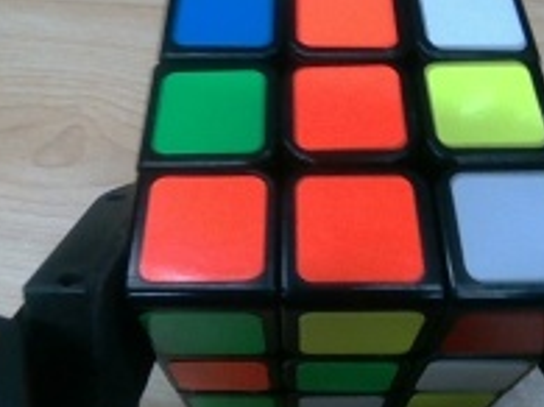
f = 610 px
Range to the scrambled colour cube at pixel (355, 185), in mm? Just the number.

70

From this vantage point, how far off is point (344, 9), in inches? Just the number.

3.3

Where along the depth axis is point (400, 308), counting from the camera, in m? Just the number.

0.064

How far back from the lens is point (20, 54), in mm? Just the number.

176

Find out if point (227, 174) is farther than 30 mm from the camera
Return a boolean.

true

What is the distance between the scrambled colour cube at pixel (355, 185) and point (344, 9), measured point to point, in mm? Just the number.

28

